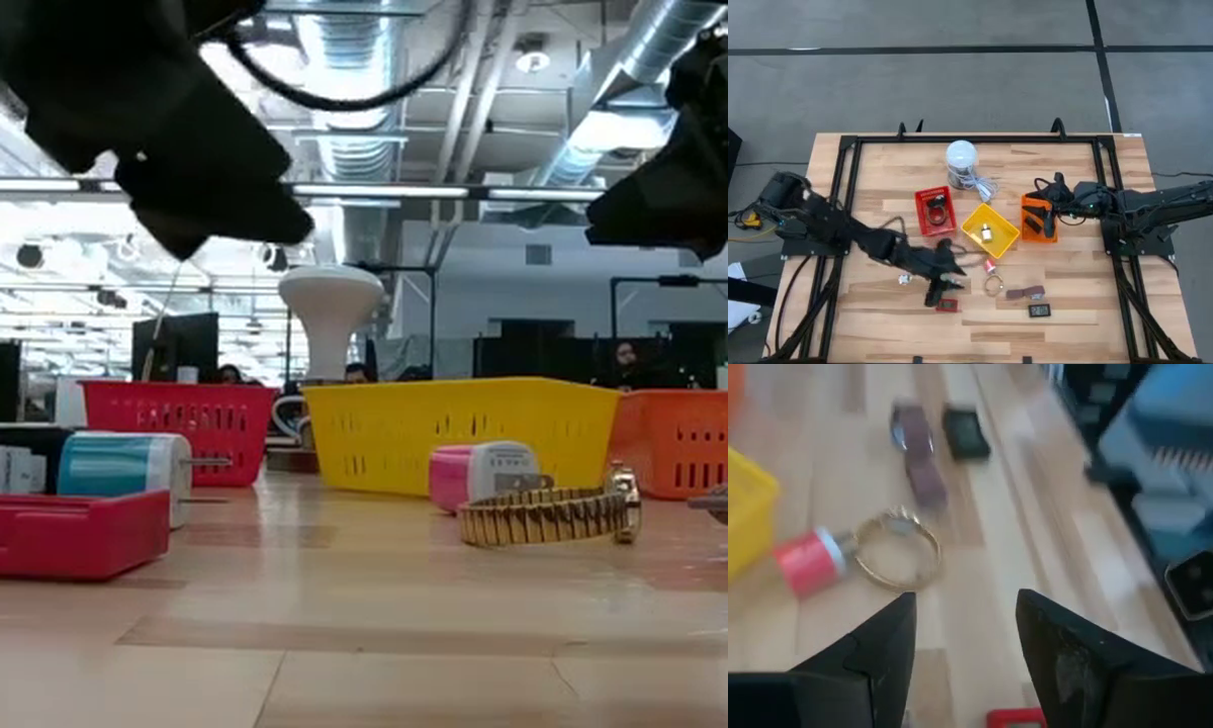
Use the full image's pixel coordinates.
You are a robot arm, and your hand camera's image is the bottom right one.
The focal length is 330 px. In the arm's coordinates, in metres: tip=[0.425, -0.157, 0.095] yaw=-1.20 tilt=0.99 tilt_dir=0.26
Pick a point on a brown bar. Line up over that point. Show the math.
Brown bar: pixel (921, 463)
Where the gripper would land: (928, 684)
Error right in the picture ≈ -0.013 m
Error up in the picture ≈ 0.168 m
Picture right, in the arm's axes = (cos(yaw), sin(yaw)) = (cos(-1.20), sin(-1.20)) = (0.362, -0.932)
Picture up, in the arm's axes = (-sin(yaw), cos(yaw)) = (0.932, 0.362)
Move = error right * picture right + error up * picture up = -0.013 * (0.362, -0.932) + 0.168 * (0.932, 0.362) = (0.152, 0.073) m
Goal = tip + move = (0.425, -0.157) + (0.152, 0.073) = (0.577, -0.084) m
Distance to move = sqrt(0.152^2 + 0.073^2) = 0.169 m
Lined up before moving (within 0.02 m)? 0.169 >= 0.02, so no
